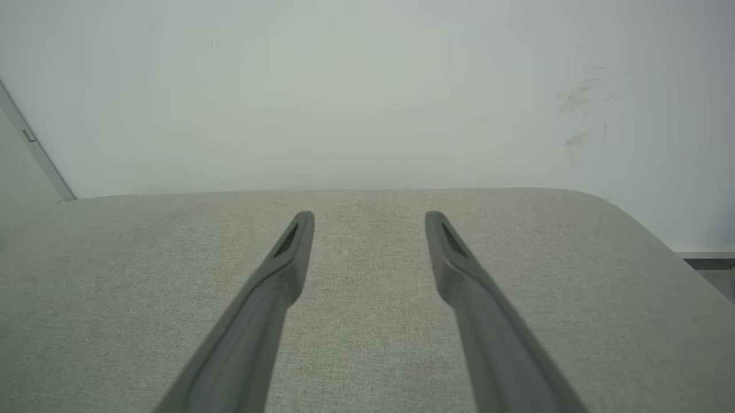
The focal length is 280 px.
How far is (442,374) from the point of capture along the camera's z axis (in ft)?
0.701

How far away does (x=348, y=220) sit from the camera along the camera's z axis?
39.6cm

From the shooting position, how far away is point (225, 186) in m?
0.761

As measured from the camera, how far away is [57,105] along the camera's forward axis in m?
0.692

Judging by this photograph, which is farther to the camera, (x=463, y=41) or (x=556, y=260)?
(x=463, y=41)

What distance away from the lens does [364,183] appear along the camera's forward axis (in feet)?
2.312

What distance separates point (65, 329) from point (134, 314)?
7.0cm

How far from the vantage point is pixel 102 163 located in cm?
77.5

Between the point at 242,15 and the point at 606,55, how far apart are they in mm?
707

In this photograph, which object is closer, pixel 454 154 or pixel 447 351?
pixel 447 351

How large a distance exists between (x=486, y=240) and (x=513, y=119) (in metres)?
0.364

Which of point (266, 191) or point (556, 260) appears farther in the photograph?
point (266, 191)

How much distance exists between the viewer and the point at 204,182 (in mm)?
764

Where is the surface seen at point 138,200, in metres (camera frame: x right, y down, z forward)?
(-0.447, -0.005, 0.534)

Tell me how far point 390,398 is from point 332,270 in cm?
14.0

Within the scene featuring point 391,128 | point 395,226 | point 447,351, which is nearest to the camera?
point 447,351

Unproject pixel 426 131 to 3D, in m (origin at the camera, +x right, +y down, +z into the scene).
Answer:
(0.135, -0.160, 0.618)

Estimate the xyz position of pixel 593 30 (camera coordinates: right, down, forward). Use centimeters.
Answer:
(41.4, -31.5, 48.3)

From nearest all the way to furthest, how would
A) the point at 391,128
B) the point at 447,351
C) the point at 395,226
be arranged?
the point at 447,351 → the point at 395,226 → the point at 391,128

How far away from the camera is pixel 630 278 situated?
11.25 inches

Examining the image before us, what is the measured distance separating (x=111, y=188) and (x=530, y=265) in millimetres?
1094

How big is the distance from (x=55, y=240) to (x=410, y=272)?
0.543 meters

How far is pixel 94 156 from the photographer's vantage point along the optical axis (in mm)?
766
